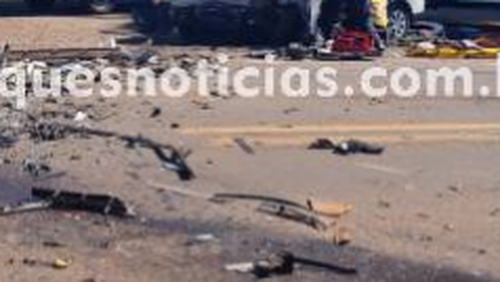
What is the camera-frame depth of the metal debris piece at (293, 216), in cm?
579.3
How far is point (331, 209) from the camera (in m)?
5.97
